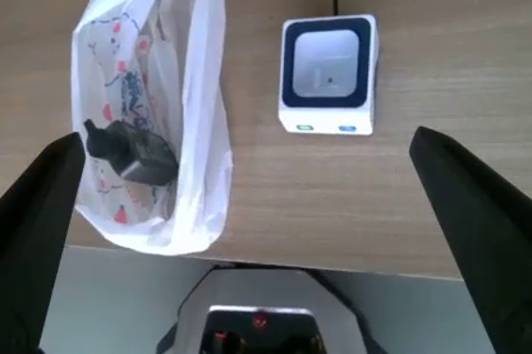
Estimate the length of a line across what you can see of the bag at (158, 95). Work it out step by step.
True size ≈ 17.4 cm
Edges: (71, 99), (221, 93)
Size in pixels = √((221 - 71)² + (99 - 93)²) = 150 px
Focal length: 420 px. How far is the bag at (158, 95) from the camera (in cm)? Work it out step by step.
Depth = focal length × true size / size in pixels = 420 × 17.4 / 150 = 48.7 cm
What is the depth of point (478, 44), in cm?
42.5
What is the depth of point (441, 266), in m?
0.411
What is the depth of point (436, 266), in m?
0.413
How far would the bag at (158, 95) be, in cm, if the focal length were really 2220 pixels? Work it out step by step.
Depth = focal length × true size / size in pixels = 2220 × 17.4 / 150 = 257.5 cm
